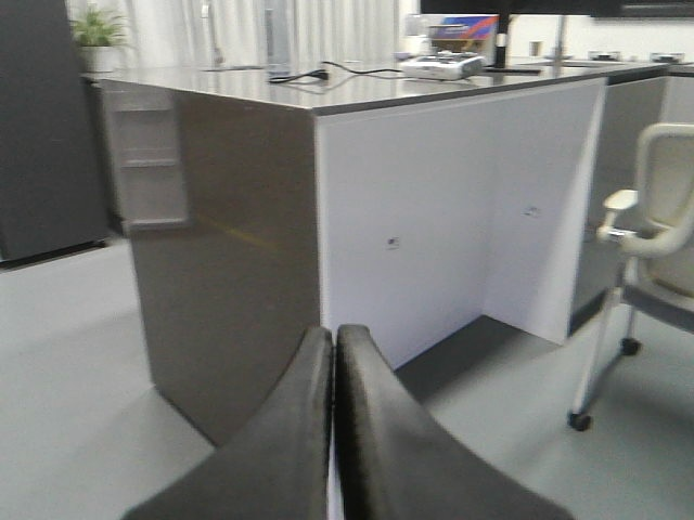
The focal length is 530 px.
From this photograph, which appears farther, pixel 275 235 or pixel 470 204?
pixel 470 204

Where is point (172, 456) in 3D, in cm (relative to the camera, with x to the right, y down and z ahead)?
(-40.7, 55.5, 136.0)

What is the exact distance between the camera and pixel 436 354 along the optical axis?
1812mm

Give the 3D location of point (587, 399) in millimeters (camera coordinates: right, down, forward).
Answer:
(740, 475, 1580)

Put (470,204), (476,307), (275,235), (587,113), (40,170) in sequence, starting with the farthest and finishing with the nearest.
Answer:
1. (40,170)
2. (476,307)
3. (470,204)
4. (587,113)
5. (275,235)

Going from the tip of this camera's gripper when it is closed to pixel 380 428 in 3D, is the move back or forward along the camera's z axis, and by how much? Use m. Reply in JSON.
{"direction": "back", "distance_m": 0.043}

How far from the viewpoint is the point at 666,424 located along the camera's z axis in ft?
4.826

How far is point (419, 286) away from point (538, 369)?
46.6 cm

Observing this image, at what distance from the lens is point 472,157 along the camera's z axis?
1.730 metres

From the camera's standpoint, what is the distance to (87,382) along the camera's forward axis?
165.2cm

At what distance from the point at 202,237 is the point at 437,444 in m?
1.123

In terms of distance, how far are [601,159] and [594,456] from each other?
86.4 centimetres

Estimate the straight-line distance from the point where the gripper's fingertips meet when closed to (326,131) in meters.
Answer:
0.764

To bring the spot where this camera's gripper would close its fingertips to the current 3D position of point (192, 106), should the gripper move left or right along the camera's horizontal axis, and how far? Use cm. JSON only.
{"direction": "left", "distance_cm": 27.5}

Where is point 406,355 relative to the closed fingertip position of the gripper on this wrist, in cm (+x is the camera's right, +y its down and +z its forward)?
(23.6, 36.2, 164.6)

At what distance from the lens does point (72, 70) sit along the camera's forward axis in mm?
2423

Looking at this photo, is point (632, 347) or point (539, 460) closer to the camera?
point (539, 460)

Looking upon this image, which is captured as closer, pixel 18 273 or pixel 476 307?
pixel 476 307

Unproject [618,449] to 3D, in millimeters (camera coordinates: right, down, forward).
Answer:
(733, 547, 1390)

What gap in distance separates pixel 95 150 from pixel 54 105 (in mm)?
269

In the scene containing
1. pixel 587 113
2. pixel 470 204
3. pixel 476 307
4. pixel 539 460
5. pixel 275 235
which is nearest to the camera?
pixel 275 235

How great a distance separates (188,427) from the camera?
1459 mm

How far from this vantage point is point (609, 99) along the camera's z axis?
1.598 metres

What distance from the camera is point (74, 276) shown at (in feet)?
7.824

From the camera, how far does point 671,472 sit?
4.285 ft

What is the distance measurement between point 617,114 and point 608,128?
2.64 inches

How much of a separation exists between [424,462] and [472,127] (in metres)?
1.711
